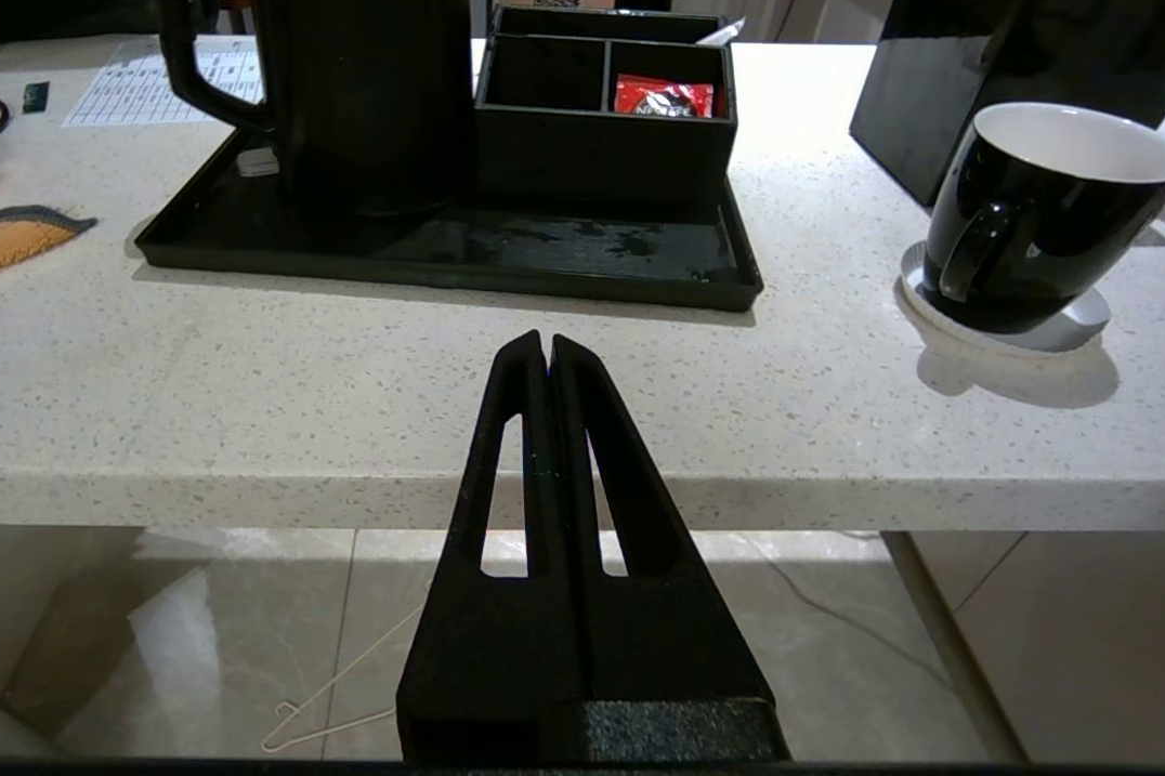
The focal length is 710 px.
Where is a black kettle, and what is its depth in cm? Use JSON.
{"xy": [362, 117], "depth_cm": 41.9}
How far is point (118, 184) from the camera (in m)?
0.497
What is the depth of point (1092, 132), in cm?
36.0
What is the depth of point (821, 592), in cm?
121.4
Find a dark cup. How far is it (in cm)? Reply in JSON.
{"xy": [1060, 184], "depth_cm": 31.5}
